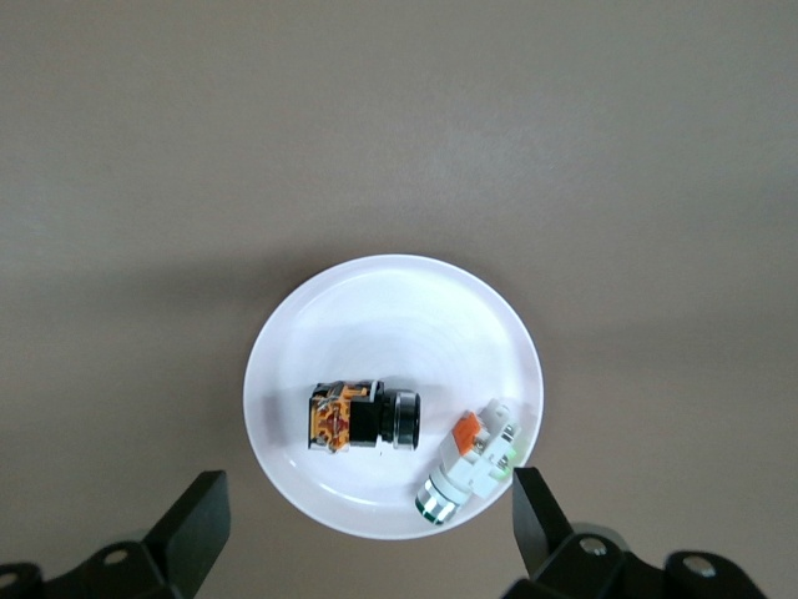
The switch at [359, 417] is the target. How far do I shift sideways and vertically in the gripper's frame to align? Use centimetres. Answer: The in-plane displacement from the gripper axis to the switch at [359, 417] amounts to 1.3 centimetres to the left and 2.3 centimetres down.
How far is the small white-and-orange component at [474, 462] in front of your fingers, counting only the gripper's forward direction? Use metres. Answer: 0.118 metres along the approach axis.
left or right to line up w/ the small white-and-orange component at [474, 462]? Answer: Hmm, right.
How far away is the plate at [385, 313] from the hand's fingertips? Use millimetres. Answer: Roughly 150 millimetres.
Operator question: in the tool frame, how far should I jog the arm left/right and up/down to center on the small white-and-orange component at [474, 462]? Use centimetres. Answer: Go 5.5 centimetres to the right and 5.0 centimetres down.
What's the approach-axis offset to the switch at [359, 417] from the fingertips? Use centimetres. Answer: 11.9 centimetres in the pointing direction.
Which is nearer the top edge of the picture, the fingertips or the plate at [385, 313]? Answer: The plate at [385, 313] is closer to the top edge than the fingertips.
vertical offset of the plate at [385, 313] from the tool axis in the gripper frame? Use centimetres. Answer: The up/down offset of the plate at [385, 313] from the tool axis, in the gripper's frame, is 3.5 centimetres up.
